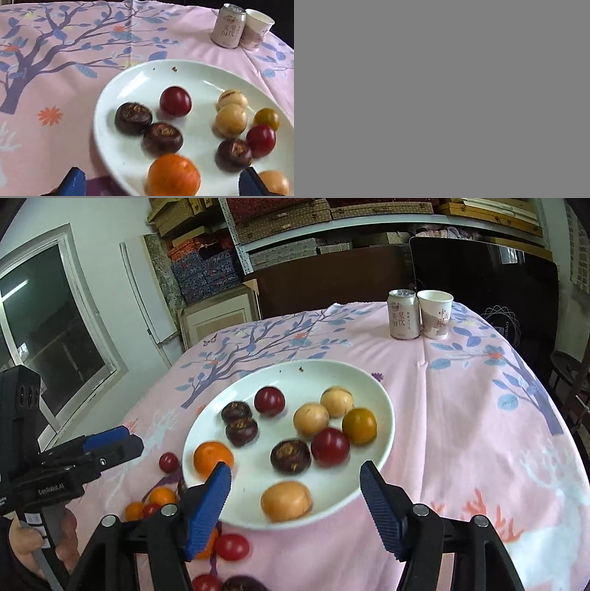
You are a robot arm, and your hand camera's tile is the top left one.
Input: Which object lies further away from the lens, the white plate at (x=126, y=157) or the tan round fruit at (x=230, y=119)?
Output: the tan round fruit
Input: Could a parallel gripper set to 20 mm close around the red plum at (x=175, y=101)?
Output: no
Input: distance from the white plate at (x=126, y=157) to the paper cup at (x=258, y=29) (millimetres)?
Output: 424 mm
